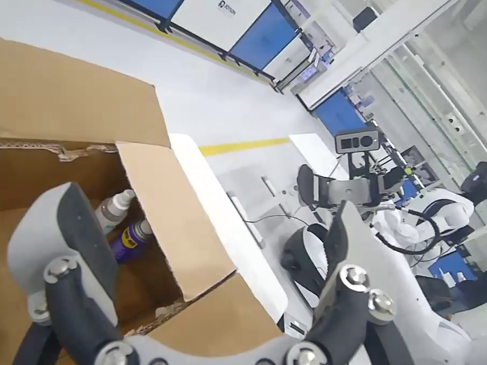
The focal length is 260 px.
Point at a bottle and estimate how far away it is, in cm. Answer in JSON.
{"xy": [111, 212], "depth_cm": 36.1}
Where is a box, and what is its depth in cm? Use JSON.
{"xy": [15, 121], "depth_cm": 26.2}
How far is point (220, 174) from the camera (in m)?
2.135
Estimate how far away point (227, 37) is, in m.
3.580
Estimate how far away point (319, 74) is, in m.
6.465
